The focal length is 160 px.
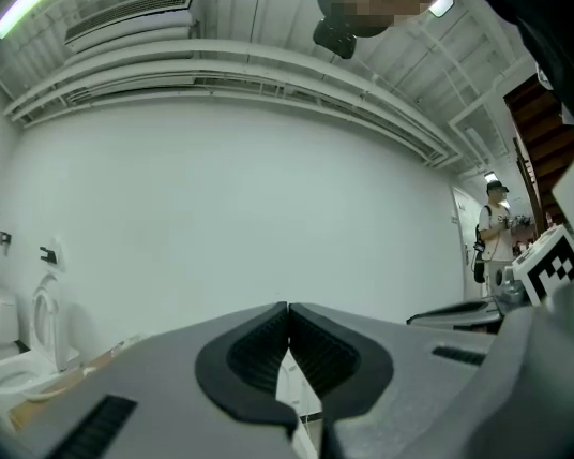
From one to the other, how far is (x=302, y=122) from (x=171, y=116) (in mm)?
1144

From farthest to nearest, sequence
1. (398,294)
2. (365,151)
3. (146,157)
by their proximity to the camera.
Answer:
(365,151), (398,294), (146,157)

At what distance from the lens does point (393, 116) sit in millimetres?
1363

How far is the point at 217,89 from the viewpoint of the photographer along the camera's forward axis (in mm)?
1100

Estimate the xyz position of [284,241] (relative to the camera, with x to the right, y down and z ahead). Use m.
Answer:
(-0.018, 0.082, 1.064)

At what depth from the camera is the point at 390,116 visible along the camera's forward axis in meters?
1.35

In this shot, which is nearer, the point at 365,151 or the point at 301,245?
the point at 301,245

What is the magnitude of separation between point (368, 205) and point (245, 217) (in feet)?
3.45

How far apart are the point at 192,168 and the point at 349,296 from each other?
1.46 metres

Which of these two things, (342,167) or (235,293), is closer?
(235,293)

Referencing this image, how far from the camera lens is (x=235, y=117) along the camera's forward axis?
3.756ft

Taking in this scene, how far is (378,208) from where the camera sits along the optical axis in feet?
4.47

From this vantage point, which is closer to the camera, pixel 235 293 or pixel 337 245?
pixel 235 293

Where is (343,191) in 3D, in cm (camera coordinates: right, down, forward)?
(46.9, -31.7, 128.1)

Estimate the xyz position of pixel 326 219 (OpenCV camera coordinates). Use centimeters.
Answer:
(29.3, -7.6, 118.4)

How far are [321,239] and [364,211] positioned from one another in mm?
504

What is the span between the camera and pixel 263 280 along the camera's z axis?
3.218 ft

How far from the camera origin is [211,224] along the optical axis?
0.96 metres

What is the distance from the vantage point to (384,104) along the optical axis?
124.5 cm

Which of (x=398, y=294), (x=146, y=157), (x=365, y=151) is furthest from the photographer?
(x=365, y=151)

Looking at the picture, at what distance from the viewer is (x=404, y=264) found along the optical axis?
1.34 meters

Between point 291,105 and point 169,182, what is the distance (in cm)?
126.1

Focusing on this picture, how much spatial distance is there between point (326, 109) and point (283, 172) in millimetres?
871
